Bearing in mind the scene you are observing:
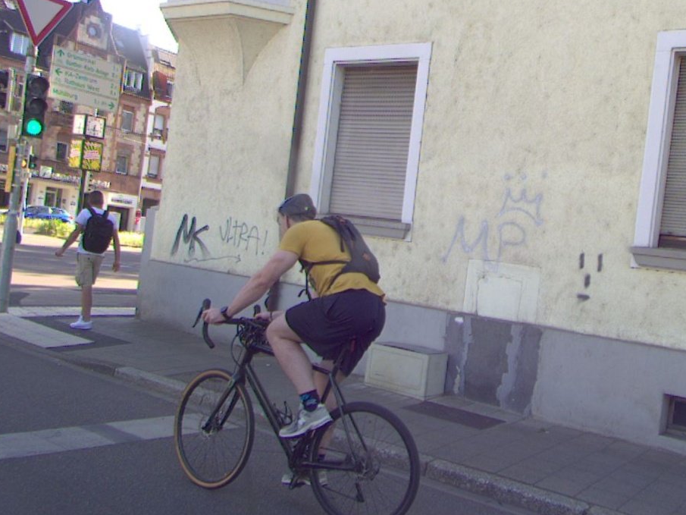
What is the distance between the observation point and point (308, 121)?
30.1 ft

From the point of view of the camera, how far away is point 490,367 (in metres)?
7.30

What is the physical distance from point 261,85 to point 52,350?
152 inches

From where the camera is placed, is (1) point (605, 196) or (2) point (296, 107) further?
(2) point (296, 107)

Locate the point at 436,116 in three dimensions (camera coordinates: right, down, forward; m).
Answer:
(1.02, -1.46, 7.99)

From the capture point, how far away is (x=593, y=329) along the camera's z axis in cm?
674

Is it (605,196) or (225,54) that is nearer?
(605,196)

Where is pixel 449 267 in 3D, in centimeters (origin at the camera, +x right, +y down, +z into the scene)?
(113, 10, 780)

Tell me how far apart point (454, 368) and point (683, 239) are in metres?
2.58

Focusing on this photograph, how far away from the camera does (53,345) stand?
9048 millimetres

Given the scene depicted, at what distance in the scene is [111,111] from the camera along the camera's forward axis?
11726mm

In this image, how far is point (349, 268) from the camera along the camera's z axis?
4230 mm

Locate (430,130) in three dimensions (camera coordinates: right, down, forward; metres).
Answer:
(0.96, -1.32, 8.02)

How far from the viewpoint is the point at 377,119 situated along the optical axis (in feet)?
28.7

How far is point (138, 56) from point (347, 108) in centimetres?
6683

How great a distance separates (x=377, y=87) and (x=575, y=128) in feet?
8.69

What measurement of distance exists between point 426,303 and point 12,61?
197ft

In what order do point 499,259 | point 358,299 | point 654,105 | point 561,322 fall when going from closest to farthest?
point 358,299
point 654,105
point 561,322
point 499,259

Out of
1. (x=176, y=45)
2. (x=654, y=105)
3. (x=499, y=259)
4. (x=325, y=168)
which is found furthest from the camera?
(x=176, y=45)

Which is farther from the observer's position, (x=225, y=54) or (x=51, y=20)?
(x=51, y=20)

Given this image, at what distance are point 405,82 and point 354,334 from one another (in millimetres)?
4985

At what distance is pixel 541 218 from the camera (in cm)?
714

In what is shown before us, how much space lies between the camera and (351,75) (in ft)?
29.6
